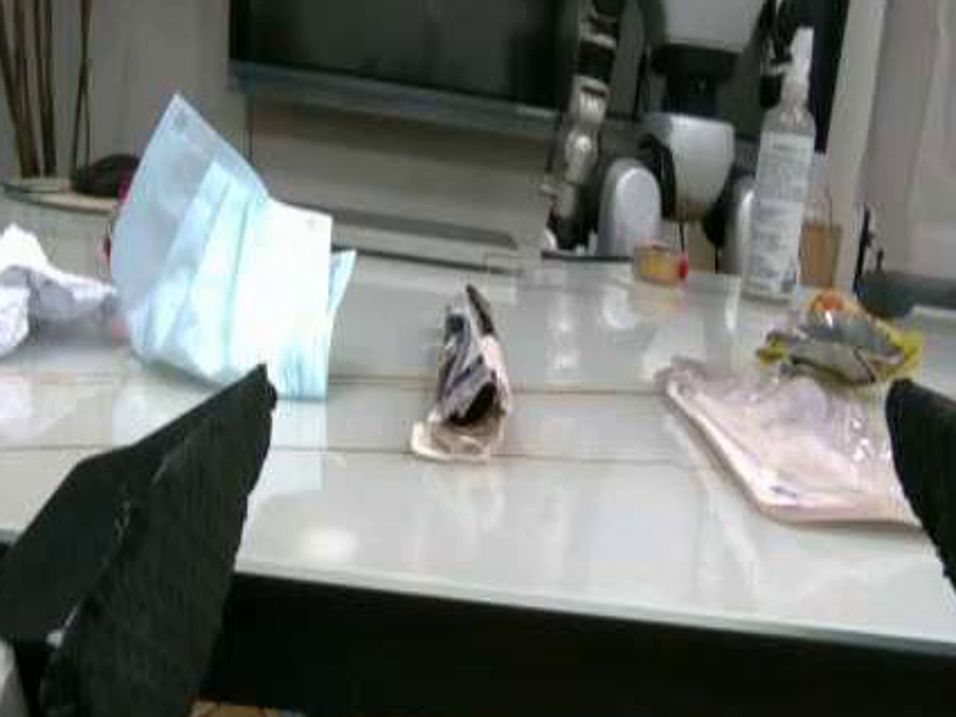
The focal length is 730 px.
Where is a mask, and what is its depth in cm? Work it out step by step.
Pixel: (228, 273)
Opposite edges: (116, 223), (350, 272)
Size in the image = √((350 - 116)² + (272 - 223)²) = 239 px
True size ≈ 11.4 cm
Distance = focal length · true size / size in the image = 730 · 11.4 / 239 = 34.8 cm
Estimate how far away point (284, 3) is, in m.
2.368
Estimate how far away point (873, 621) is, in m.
0.234
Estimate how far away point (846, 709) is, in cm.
23.6
